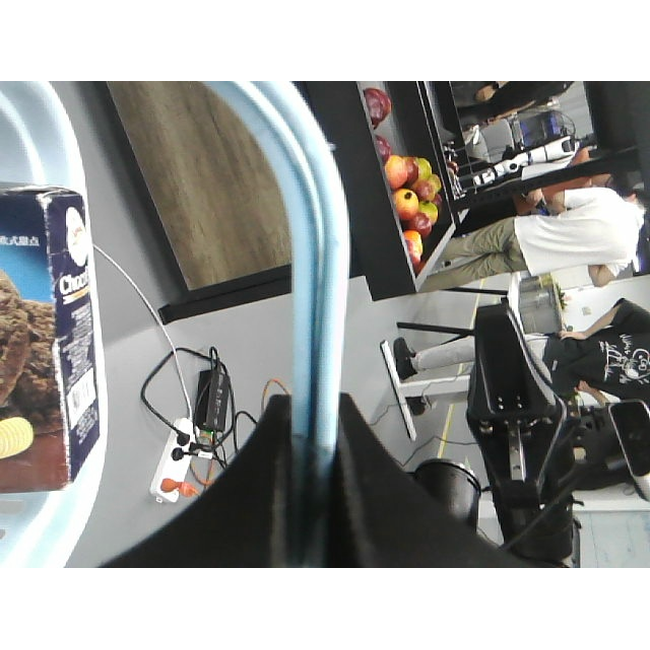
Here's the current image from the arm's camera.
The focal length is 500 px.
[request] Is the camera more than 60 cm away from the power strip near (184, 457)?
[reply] Yes
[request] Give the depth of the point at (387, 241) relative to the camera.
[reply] About 104.9 cm
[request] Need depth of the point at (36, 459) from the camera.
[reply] About 21.0 cm
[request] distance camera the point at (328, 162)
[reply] About 9.0 cm
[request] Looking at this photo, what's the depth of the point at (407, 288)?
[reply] About 105.2 cm
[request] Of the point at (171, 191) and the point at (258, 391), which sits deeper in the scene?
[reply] The point at (258, 391)
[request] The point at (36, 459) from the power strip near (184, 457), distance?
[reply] About 126.8 cm
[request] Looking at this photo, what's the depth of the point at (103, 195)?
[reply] About 127.8 cm
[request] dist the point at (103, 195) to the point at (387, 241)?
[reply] About 73.9 cm
